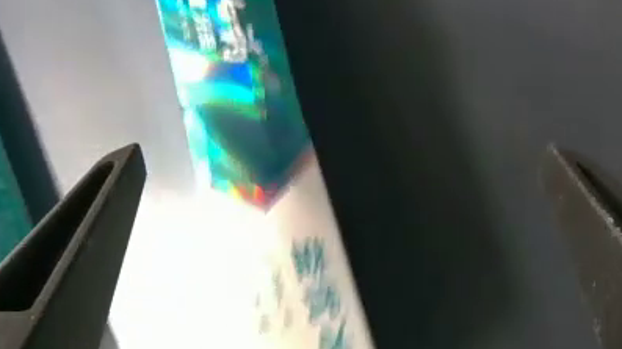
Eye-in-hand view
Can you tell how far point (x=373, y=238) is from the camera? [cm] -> 21.9 cm.
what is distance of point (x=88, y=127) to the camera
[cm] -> 21.9 cm.
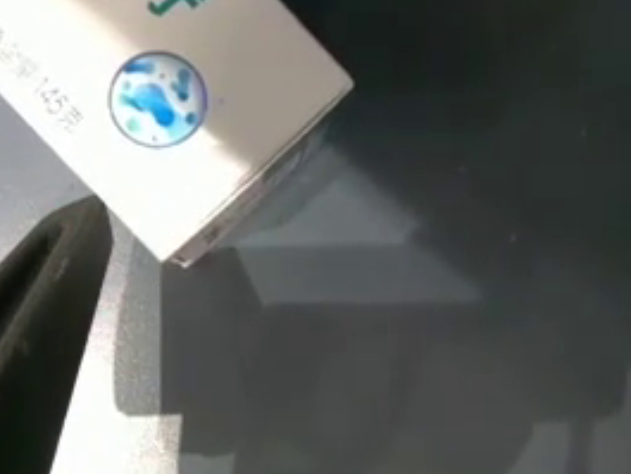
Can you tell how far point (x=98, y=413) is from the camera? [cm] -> 17.2 cm.
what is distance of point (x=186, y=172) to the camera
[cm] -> 11.3 cm.
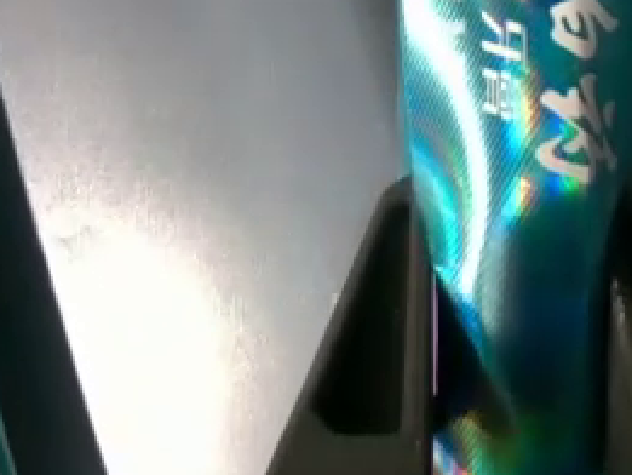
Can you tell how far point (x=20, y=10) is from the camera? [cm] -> 19.0 cm.
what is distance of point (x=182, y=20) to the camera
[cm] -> 19.4 cm.
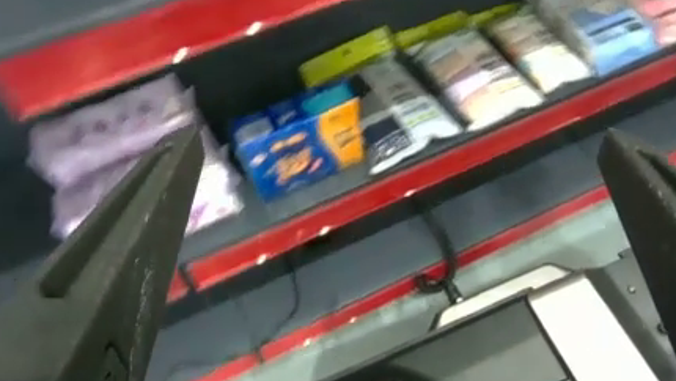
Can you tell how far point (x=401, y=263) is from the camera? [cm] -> 108.0 cm.
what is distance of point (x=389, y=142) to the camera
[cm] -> 76.3 cm.
